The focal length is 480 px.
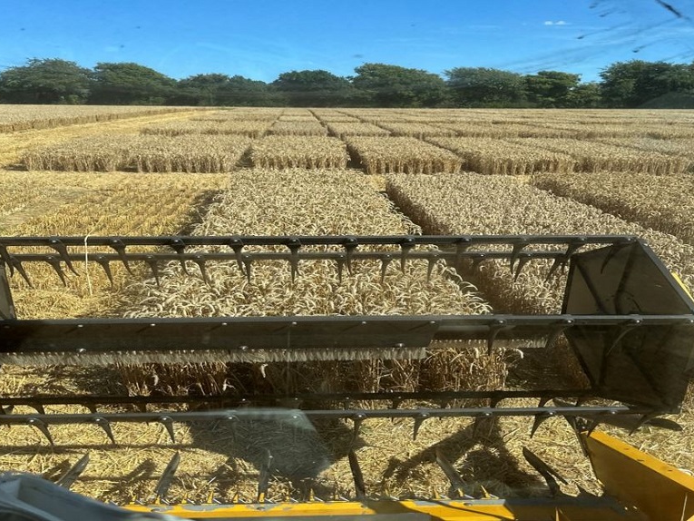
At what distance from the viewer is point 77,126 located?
35620 mm

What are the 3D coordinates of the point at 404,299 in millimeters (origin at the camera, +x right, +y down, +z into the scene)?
(479, 322, 4049)

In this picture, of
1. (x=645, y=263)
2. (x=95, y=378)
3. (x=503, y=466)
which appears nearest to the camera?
(x=645, y=263)

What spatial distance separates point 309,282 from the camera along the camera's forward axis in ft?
13.6

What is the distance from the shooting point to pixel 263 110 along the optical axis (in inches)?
2318

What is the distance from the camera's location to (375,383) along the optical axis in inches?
146

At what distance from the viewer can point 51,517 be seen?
96 centimetres

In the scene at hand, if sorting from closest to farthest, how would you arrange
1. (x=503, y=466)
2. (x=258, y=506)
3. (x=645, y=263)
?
(x=258, y=506)
(x=645, y=263)
(x=503, y=466)

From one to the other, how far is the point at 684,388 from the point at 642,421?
28 cm

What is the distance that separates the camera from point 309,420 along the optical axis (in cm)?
371

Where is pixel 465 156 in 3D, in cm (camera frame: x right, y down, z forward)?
(478, -418, 1944)

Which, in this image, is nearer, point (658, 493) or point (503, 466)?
point (658, 493)

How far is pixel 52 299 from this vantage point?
594 cm

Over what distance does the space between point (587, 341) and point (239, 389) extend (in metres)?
2.58

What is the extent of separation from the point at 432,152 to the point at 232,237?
56.4 ft

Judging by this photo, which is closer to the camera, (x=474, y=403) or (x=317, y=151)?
(x=474, y=403)

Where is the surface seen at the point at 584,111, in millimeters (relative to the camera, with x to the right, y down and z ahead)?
(26939, -16913, 54606)

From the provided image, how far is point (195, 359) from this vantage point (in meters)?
2.43

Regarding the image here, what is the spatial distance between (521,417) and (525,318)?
2163 mm

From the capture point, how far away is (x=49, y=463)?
3.34m

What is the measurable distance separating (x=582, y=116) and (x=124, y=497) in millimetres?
48291

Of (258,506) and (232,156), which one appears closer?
(258,506)

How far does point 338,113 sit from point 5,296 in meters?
52.7
